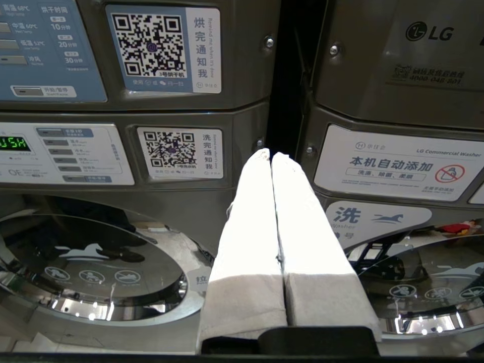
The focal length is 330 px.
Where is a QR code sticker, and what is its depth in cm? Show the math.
Location: (149, 32)
Endpoints: (118, 45), (184, 45)
Apparent size = 184 - 118 = 66 px
Actual size ≈ 6.1 cm
Depth = focal length * actual size / apparent size = 330 * 6.1 / 66 = 30.5 cm
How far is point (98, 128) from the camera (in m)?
0.378
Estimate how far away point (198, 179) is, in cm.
45.2
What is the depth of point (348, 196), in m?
0.457
